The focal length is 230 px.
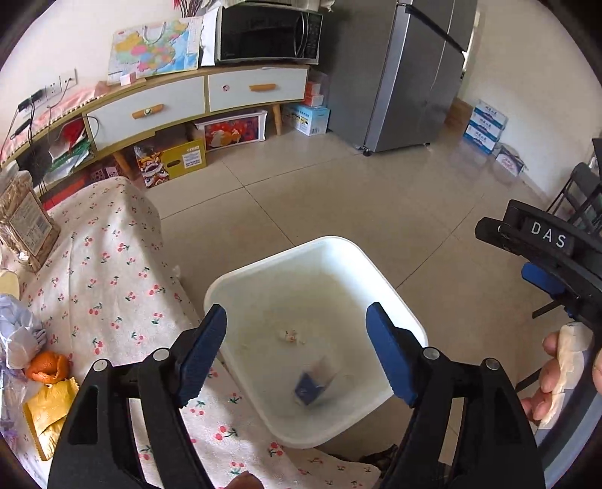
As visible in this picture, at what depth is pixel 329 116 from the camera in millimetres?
1121

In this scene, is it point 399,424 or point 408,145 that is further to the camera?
point 408,145

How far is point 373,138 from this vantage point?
991 millimetres

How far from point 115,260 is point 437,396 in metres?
0.310

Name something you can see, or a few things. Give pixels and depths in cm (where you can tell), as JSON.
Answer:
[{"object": "crumpled pale bag", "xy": [19, 335]}, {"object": "bench", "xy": [113, 271], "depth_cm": 20.6}, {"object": "small crumpled scrap", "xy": [291, 336], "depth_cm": 47.4}, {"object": "white bin", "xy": [380, 278], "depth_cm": 29.8}, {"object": "yellow wrapper", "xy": [49, 414]}, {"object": "blue-and-white carton", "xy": [310, 388], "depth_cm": 41.2}]

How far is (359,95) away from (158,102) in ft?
2.899

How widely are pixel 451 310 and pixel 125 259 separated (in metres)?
0.778

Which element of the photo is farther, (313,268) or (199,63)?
(199,63)

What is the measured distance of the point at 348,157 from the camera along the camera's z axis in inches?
41.05

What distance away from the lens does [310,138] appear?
113.2 centimetres

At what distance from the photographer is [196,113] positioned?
0.750 m

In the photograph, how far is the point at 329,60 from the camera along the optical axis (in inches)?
35.25

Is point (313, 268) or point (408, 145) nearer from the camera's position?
point (313, 268)

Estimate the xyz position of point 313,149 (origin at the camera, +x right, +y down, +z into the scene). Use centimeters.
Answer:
(8.4, -48.7, 105.3)

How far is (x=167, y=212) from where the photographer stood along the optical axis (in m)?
0.697

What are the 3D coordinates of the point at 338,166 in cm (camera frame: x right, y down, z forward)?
(18.4, -36.7, 97.3)

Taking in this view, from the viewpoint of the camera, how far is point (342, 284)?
0.371 m

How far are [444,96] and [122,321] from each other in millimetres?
1748
